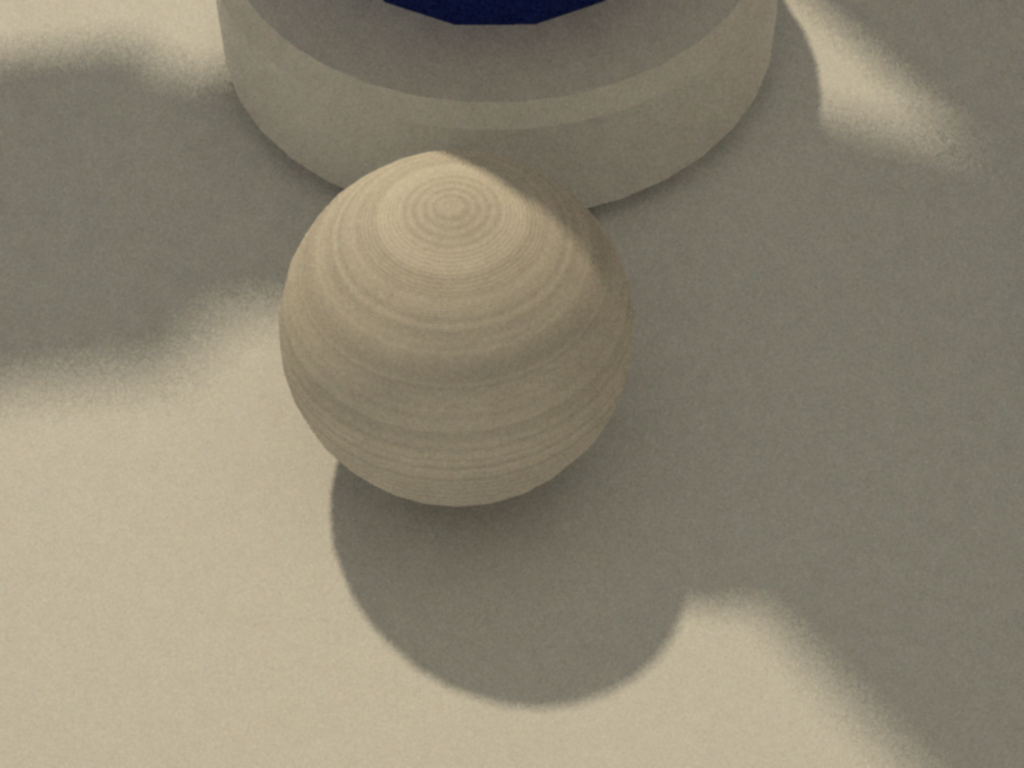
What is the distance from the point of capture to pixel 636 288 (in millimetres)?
443

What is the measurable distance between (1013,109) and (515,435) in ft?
0.563

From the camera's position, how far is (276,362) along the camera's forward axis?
1.414 ft

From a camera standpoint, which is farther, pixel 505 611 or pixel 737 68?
pixel 737 68

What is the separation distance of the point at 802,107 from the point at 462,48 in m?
0.086

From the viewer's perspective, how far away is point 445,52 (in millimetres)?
437

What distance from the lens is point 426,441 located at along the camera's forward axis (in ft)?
1.204

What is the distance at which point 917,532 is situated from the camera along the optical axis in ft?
1.324

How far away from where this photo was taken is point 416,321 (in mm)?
360

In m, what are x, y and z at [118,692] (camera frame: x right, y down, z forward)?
(-0.072, 0.057, 0.383)

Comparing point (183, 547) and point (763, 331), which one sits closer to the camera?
point (183, 547)

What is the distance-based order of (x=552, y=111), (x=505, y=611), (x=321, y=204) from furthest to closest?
(x=321, y=204) → (x=552, y=111) → (x=505, y=611)

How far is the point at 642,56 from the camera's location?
436 millimetres

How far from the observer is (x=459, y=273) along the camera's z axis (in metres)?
0.361

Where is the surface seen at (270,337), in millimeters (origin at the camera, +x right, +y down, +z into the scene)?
(-50, -10, 435)

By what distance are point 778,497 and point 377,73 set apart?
0.121 metres

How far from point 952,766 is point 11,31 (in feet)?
0.910
